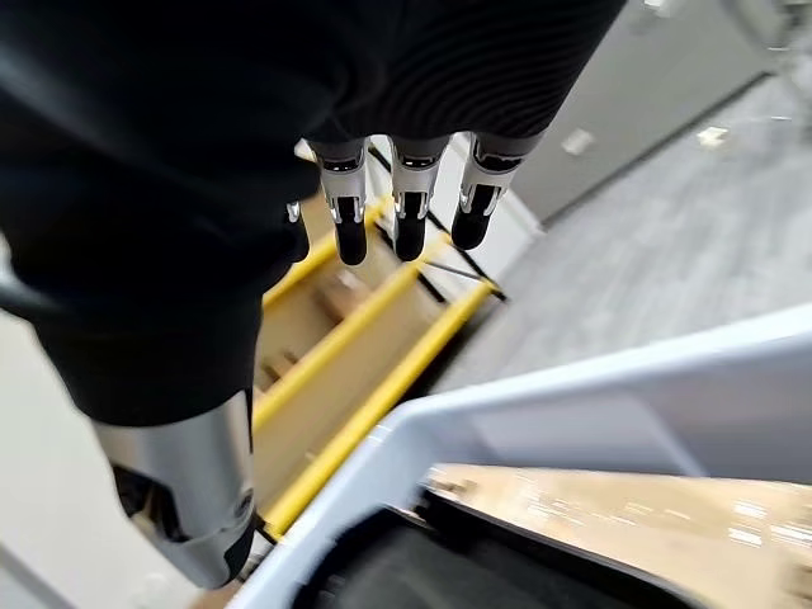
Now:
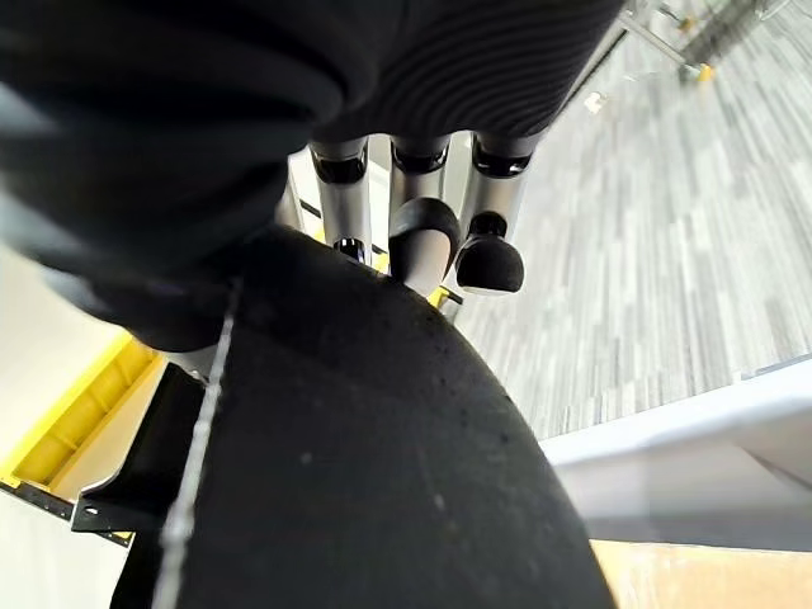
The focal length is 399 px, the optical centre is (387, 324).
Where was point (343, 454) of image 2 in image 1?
on the gripper
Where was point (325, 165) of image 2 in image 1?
on the gripper
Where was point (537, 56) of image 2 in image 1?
on the gripper
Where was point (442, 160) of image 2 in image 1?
on the gripper
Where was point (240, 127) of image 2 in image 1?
on the gripper
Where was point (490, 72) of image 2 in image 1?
on the gripper
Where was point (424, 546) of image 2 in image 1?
on the gripper
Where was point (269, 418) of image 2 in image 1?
on the gripper
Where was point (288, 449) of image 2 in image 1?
on the gripper
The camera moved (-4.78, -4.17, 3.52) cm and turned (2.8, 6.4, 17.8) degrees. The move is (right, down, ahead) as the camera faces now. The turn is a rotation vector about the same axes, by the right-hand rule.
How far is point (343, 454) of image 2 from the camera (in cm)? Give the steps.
In image 1: it moves with the camera, so can't triangulate
Estimated depth: about 5.3 cm
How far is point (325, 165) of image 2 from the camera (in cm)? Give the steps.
In image 1: it moves with the camera, so can't triangulate
Estimated depth: about 13.0 cm
